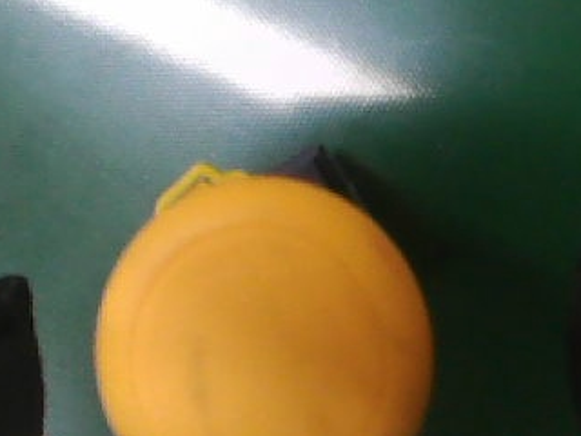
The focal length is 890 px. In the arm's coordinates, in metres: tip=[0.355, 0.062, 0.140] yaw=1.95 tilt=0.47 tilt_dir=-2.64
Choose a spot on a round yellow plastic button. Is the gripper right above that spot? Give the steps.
Round yellow plastic button: pixel (265, 353)
Where the gripper would land: (317, 337)
Gap right in the image ≈ -0.004 m
Gap up in the image ≈ 0.003 m
Image right, in the arm's axes = (cos(yaw), sin(yaw)) = (cos(1.95), sin(1.95)) = (-0.370, 0.929)
Image up, in the arm's axes = (-sin(yaw), cos(yaw)) = (-0.929, -0.370)
Move = gap right × image right + gap up × image up = -0.004 × (-0.370, 0.929) + 0.003 × (-0.929, -0.370) = (-0.001, -0.005) m
Goal = tip + move = (0.355, 0.062) + (-0.001, -0.005) = (0.354, 0.057) m
Distance to move = √((-0.001)² + (-0.005)²) = 0.005 m
Lined up (within 0.02 m)? 0.005 < 0.02, so yes
